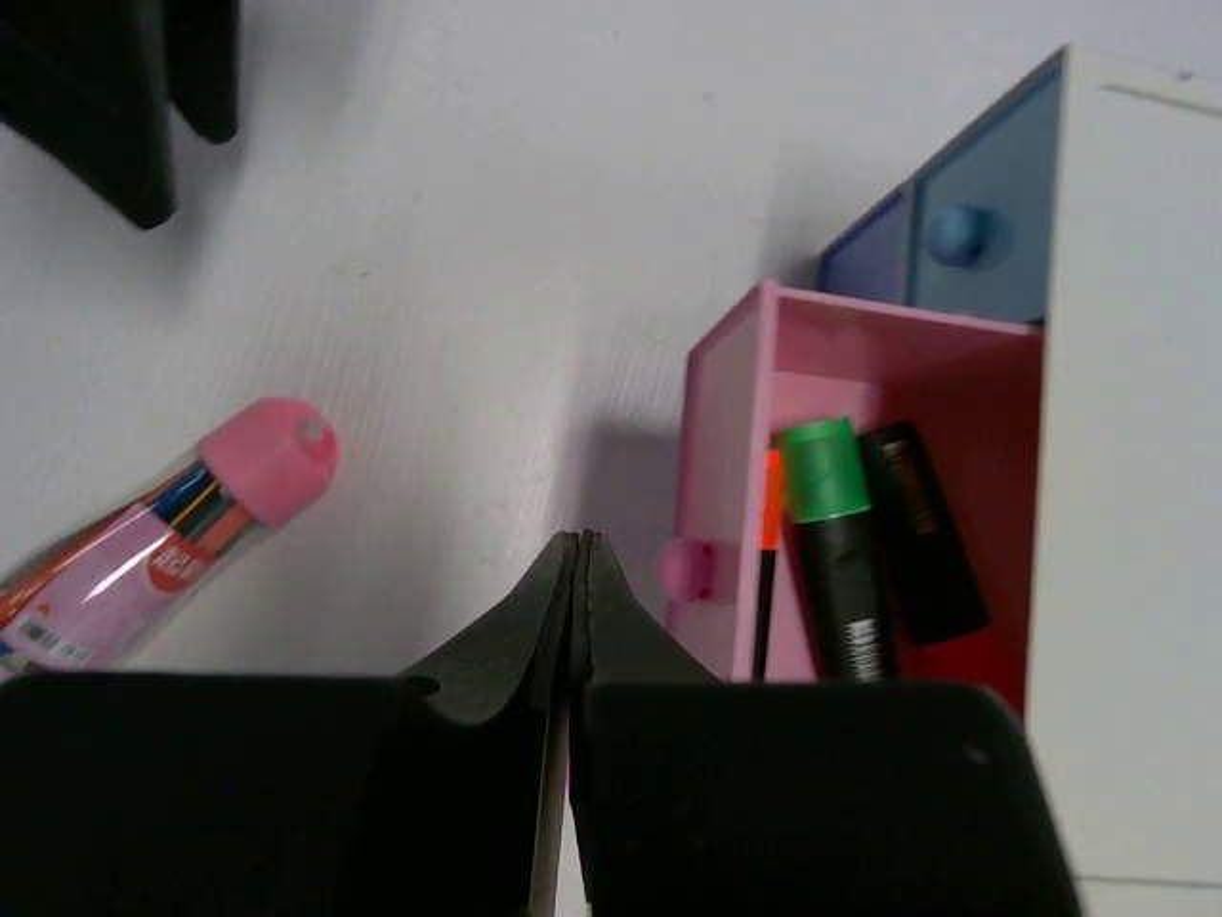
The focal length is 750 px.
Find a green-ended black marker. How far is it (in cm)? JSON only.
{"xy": [821, 459], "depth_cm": 24.4}
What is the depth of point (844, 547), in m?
0.243
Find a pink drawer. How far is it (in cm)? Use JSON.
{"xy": [791, 358], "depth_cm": 24.1}
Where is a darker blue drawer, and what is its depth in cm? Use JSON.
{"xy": [982, 211], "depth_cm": 23.4}
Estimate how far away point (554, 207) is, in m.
0.339
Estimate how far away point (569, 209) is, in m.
0.341
